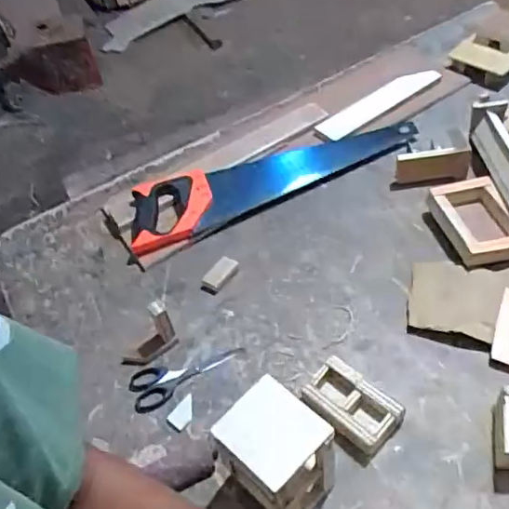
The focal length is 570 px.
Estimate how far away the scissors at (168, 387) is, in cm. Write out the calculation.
Edge pixels: (130, 390), (244, 351)
Physical size across the line of sight ≈ 16.1 cm
Size in the image = √((244 − 130)² + (390 − 351)²) = 120 px
Distance from the camera = focal length × physical size / size in the image = 570 × 16.1 / 120 = 76.5 cm
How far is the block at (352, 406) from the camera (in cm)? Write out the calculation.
Edge pixels: (314, 373), (391, 435)
Physical size across the line of sight ≈ 12.1 cm
Size in the image = √((391 − 314)² + (435 − 373)²) = 99 px
Distance from the camera = focal length × physical size / size in the image = 570 × 12.1 / 99 = 69.7 cm
